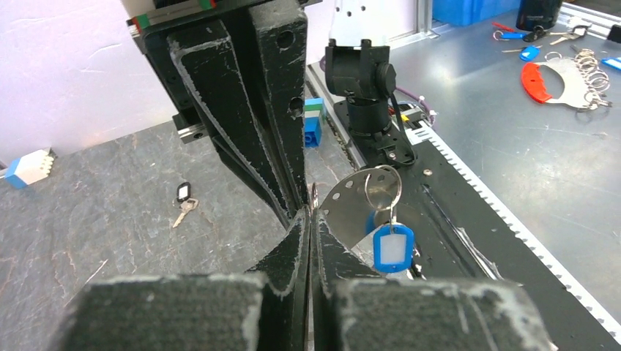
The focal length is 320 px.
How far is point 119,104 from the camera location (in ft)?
2.245

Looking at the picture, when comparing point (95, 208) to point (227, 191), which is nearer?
point (227, 191)

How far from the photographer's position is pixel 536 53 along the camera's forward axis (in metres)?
0.564

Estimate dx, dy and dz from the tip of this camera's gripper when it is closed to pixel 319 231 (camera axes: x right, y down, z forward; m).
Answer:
(0.003, 0.001, -0.035)

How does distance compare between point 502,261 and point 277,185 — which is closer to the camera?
point 277,185

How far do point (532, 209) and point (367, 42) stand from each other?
10.58 inches

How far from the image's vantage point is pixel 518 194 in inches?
14.53

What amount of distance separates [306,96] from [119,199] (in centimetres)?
38.7

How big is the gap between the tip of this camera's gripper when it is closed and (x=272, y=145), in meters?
0.038

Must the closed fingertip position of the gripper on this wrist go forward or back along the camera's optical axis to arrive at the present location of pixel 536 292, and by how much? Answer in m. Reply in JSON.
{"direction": "forward", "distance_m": 0.141}

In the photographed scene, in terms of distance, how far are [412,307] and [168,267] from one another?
435mm

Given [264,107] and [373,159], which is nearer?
[264,107]

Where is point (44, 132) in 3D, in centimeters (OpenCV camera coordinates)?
(-59.1, -9.6, 68.4)

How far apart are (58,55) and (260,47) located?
69.5 cm

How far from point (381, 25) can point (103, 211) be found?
0.505 meters

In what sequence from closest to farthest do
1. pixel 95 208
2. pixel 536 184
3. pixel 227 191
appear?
pixel 536 184 → pixel 227 191 → pixel 95 208

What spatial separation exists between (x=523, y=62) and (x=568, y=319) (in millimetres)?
461

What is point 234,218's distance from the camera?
0.441 meters

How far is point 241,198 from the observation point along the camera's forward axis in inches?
18.37

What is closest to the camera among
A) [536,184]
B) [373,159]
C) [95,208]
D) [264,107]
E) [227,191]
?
[264,107]

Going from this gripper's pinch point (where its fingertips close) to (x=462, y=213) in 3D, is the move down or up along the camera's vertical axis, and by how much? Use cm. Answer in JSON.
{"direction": "down", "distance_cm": 2.4}

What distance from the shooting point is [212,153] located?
22.14 inches

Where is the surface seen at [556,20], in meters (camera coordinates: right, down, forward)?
(0.489, -0.316, 0.636)

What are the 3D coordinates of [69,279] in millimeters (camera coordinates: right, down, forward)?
(-333, 140, 424)

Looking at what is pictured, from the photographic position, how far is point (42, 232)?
1.663 ft

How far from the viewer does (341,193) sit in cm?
15.6

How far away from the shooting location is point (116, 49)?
2.018ft
